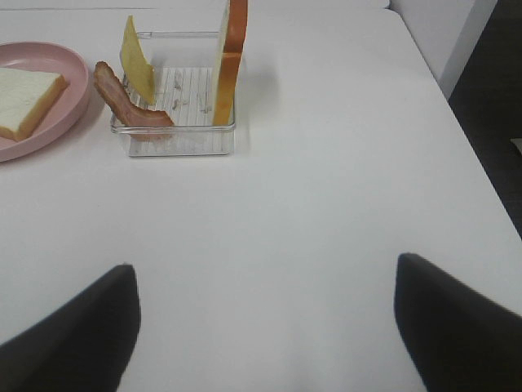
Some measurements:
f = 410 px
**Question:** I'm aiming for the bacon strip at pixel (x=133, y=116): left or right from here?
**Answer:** Left

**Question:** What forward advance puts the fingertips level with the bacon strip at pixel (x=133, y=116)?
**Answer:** 13.6 in

